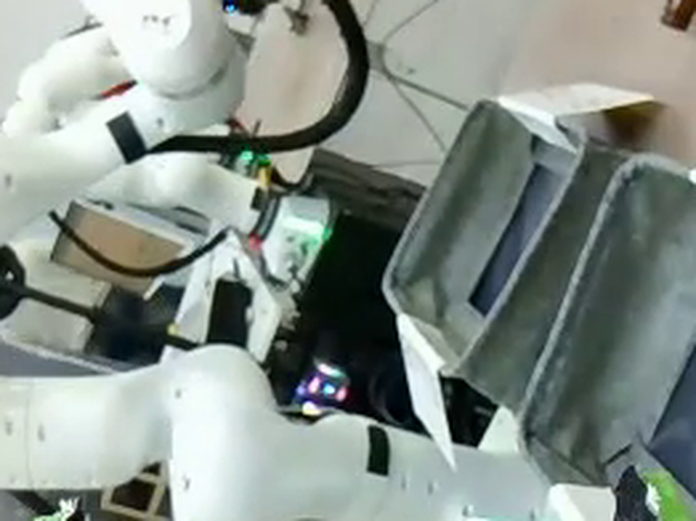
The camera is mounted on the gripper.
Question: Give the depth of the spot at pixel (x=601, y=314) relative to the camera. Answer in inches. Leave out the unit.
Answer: 26.0

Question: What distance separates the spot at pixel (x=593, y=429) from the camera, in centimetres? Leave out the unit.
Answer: 67.4

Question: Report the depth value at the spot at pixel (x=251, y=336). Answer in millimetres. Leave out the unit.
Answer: 2088

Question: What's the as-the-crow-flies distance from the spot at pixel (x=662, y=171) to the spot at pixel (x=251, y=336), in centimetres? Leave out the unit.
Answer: 154.7

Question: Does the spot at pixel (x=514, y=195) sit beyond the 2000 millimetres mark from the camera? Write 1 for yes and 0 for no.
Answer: 0

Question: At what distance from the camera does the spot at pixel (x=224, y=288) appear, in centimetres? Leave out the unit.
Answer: 215.7

